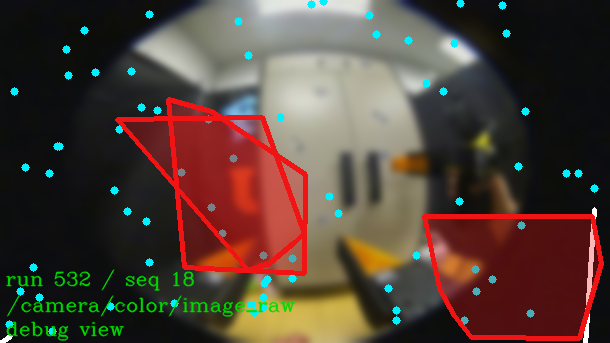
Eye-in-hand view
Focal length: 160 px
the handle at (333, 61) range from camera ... 38.4cm
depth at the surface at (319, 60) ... 37.7cm
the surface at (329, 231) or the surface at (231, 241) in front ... the surface at (329, 231)
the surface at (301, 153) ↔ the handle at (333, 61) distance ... 40.4cm
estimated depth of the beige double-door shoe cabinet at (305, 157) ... 36.9cm
